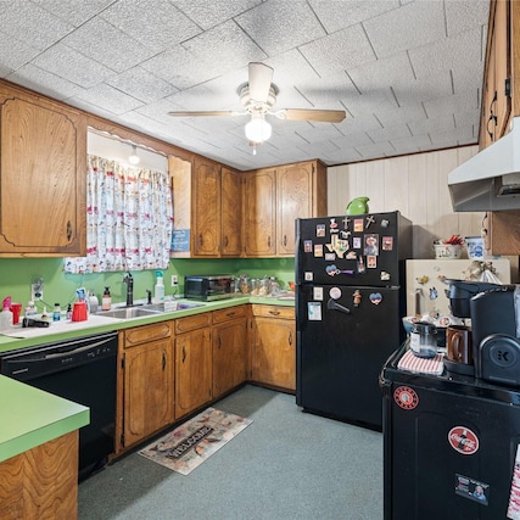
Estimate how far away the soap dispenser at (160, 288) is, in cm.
313.3
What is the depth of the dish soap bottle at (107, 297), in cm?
263.5
